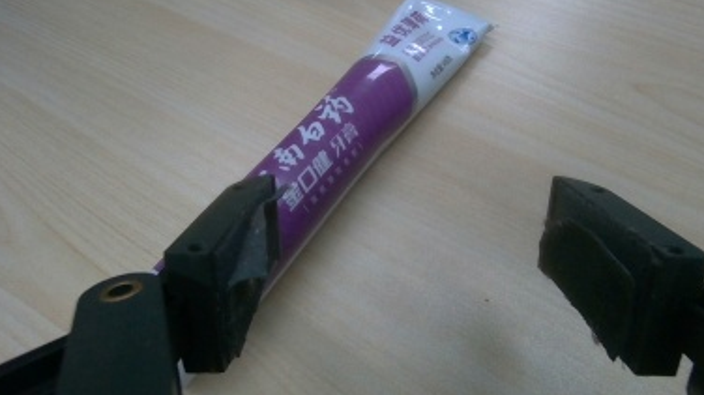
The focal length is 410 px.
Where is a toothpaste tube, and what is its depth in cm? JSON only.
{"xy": [427, 40], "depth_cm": 17.5}
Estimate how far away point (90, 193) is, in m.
0.159
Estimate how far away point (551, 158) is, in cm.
16.4
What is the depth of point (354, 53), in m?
0.200
